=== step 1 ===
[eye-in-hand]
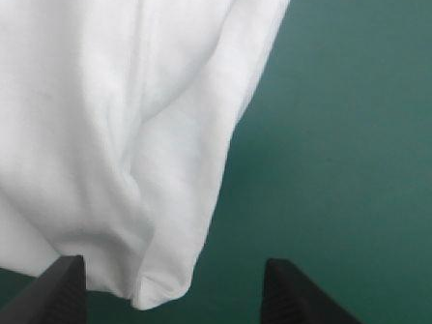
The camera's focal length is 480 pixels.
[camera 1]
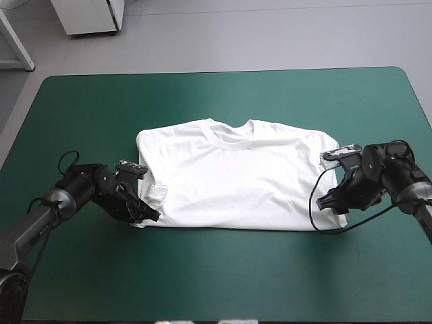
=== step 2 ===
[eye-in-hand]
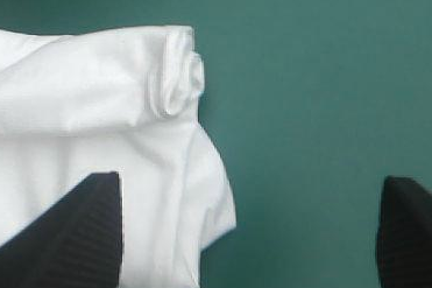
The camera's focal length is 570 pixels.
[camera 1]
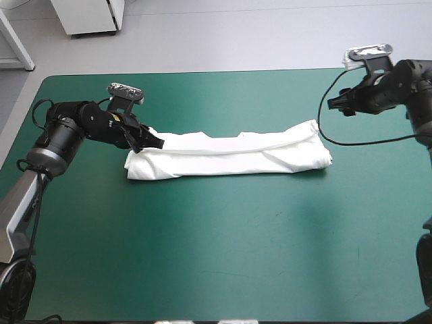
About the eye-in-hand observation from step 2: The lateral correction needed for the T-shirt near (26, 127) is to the left.
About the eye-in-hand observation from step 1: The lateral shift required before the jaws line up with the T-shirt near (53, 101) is 3.6 centimetres left.
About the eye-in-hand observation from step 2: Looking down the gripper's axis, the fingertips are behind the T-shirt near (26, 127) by 18.2 centimetres.
